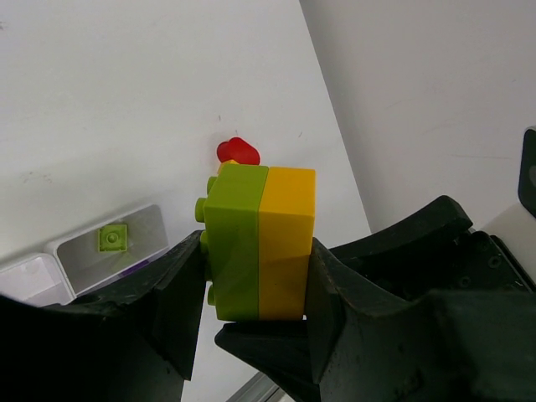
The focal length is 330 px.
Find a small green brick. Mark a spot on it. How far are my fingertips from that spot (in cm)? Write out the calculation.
Where the fingertips would meet: at (254, 240), depth ≈ 14.9 cm
Small green brick: at (112, 234), depth ≈ 38.9 cm
Ahead = object depth − fingertip depth = 38.9 − 14.9 = 24.0 cm
Right of the fingertips ≈ -17.8 cm
Down from the fingertips ≈ 2.0 cm
Distance = √(ahead² + right² + down²) = √(24.0² + (-17.8)² + 2.0²) = 29.9 cm
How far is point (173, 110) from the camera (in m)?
0.473
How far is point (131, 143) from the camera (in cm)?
43.1
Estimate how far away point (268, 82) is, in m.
0.593
